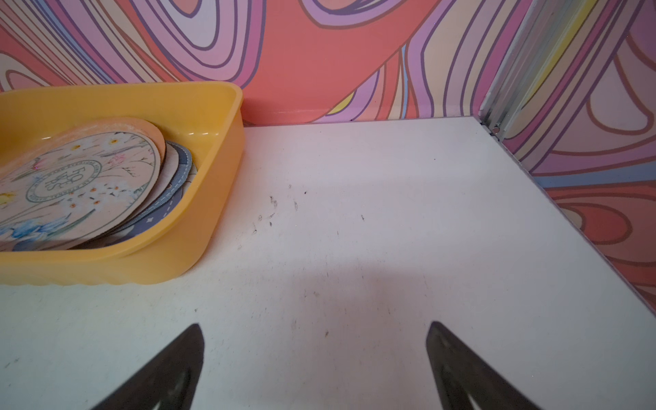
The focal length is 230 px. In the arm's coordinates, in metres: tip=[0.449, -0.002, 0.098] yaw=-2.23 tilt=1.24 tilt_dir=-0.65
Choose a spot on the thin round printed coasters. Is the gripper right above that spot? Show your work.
Thin round printed coasters: at (88, 178)
Going straight down, the gripper lands at: (322, 379)
Offset right in the image ~ -0.262 m
Offset up in the image ~ 0.167 m
Image right, in the arm's axes = (cos(yaw), sin(yaw)) = (cos(-2.23), sin(-2.23)) = (-0.612, -0.790)
Image up, in the arm's axes = (-sin(yaw), cos(yaw)) = (0.790, -0.612)
Move = offset right * image right + offset up * image up = -0.262 * (-0.612, -0.790) + 0.167 * (0.790, -0.612) = (0.292, 0.105) m
Target = tip + move = (0.449, -0.002) + (0.292, 0.105) = (0.741, 0.103) m
Distance to move = sqrt(0.292**2 + 0.105**2) = 0.310 m
Lined up (within 0.02 m)? 0.310 >= 0.02, so no
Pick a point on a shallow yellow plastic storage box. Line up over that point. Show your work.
Shallow yellow plastic storage box: at (213, 198)
Going straight down, the gripper lands at: (322, 379)
Offset right in the image ~ -0.102 m
Offset up in the image ~ 0.123 m
Image right, in the arm's axes = (cos(yaw), sin(yaw)) = (cos(-2.23), sin(-2.23)) = (-0.612, -0.790)
Image up, in the arm's axes = (-sin(yaw), cos(yaw)) = (0.790, -0.612)
Move = offset right * image right + offset up * image up = -0.102 * (-0.612, -0.790) + 0.123 * (0.790, -0.612) = (0.160, 0.005) m
Target = tip + move = (0.449, -0.002) + (0.160, 0.005) = (0.609, 0.003) m
Distance to move = sqrt(0.160**2 + 0.005**2) = 0.160 m
Lined up before the move (within 0.02 m)? 0.160 >= 0.02, so no
